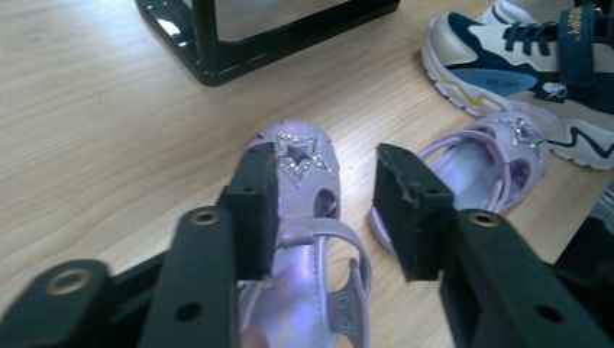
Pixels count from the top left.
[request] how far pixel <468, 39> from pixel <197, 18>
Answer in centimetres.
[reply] 23.8 cm or so.
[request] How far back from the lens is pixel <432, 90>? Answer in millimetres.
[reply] The camera is 317 mm from pixel <432, 90>.
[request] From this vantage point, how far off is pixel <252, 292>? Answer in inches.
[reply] 5.0 in or so.
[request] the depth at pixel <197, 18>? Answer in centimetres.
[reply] Maybe 22.2 cm.
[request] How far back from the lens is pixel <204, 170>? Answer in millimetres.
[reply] About 227 mm.
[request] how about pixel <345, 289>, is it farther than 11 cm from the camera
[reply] yes
